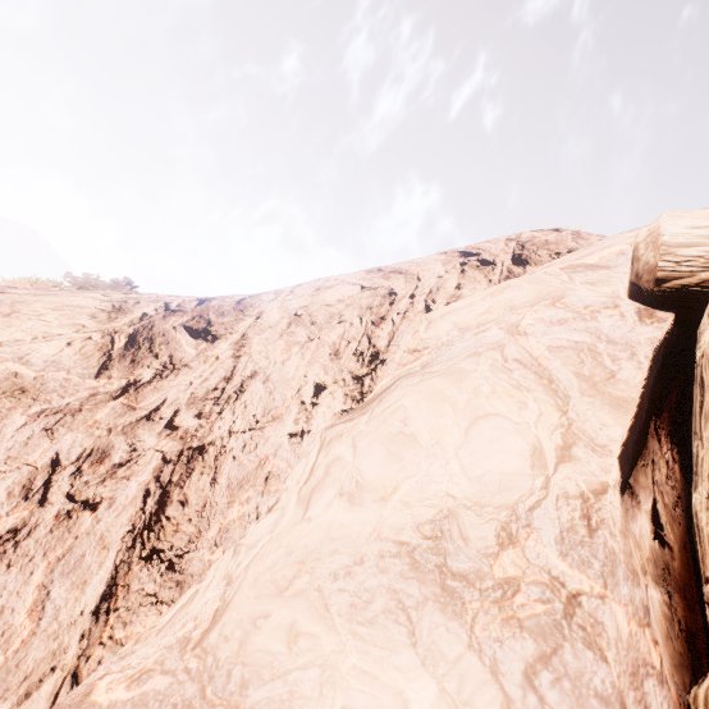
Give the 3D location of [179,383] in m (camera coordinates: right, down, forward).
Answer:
(-1.06, 0.18, 2.54)

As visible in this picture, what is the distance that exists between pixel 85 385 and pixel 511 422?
7.18ft

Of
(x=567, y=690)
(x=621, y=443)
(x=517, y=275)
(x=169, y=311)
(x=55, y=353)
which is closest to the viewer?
(x=567, y=690)

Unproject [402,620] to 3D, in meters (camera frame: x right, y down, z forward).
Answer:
(0.09, 0.47, 0.72)

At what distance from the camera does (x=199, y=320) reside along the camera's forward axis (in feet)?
10.2

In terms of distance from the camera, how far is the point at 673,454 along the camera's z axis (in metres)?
1.62

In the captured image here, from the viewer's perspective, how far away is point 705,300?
4.67 ft

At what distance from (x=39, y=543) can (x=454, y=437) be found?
5.31ft

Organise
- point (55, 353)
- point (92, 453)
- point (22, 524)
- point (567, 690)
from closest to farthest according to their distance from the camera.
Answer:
point (567, 690), point (22, 524), point (92, 453), point (55, 353)

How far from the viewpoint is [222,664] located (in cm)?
74

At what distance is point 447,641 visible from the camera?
0.68 meters

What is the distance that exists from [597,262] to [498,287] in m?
0.62

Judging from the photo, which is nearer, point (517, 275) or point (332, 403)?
point (332, 403)

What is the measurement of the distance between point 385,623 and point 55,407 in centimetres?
203

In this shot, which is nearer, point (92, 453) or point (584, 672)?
point (584, 672)

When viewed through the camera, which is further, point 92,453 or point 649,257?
point 92,453

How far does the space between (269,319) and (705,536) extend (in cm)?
285

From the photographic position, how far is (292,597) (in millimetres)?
785

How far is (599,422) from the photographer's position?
1.07 metres

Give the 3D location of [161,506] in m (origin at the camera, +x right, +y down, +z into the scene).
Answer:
(-0.86, 0.68, 1.87)

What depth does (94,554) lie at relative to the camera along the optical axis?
164cm

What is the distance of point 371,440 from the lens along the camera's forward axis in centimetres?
112

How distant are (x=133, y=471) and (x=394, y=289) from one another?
7.57ft
